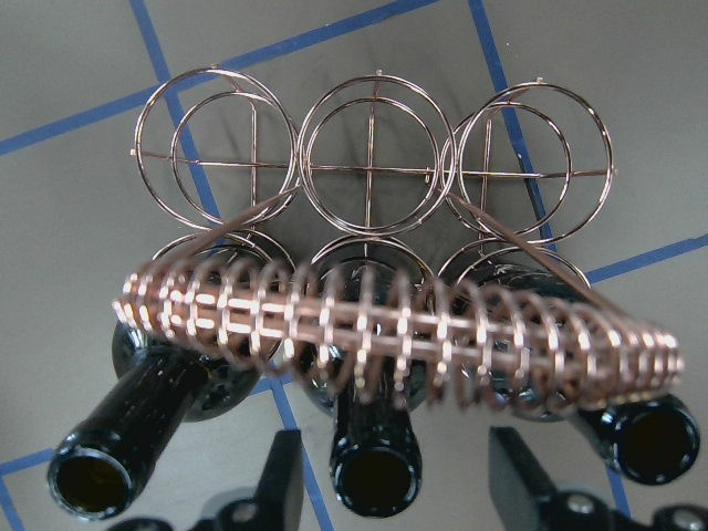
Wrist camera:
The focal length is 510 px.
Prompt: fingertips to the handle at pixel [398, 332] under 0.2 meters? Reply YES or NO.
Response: YES

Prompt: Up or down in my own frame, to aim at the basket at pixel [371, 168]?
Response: Up

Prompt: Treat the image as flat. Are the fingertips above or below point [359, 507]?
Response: Above

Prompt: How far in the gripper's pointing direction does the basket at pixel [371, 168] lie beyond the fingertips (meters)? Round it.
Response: 0.24 meters

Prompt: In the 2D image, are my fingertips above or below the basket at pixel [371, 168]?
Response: Below

